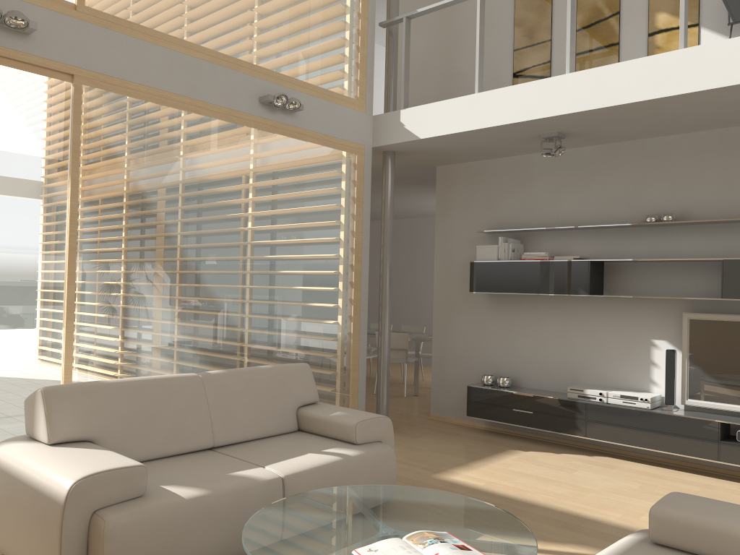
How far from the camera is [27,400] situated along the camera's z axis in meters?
3.22

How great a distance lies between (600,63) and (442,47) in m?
1.83

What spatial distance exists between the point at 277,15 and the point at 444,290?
3.16 m

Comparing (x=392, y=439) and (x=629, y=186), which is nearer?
(x=392, y=439)

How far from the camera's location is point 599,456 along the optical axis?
5417 millimetres

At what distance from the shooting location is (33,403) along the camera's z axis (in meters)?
3.16

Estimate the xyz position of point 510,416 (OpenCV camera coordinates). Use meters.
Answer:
(1.29, 1.28, 5.88)

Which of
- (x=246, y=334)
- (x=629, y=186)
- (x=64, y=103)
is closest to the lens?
(x=64, y=103)

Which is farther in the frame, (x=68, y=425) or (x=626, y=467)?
(x=626, y=467)

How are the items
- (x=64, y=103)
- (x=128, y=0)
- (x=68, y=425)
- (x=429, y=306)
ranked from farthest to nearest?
(x=429, y=306)
(x=128, y=0)
(x=64, y=103)
(x=68, y=425)

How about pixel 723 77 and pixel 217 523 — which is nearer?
pixel 217 523

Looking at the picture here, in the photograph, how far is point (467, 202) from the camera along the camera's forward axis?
261 inches

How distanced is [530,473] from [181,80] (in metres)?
3.85

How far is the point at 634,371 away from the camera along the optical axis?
5.44m

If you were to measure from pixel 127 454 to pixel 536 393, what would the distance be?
371cm

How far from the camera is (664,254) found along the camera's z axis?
5.31 meters

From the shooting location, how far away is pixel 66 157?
3983 mm

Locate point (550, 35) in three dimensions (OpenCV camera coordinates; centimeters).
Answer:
(170, -229, 605)

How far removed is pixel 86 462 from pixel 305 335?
2.76 metres

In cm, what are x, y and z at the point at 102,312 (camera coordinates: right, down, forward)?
(-173, 23, 413)

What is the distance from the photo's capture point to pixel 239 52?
492 centimetres

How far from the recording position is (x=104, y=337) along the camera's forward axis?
13.6 feet

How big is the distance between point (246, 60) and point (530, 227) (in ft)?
9.86
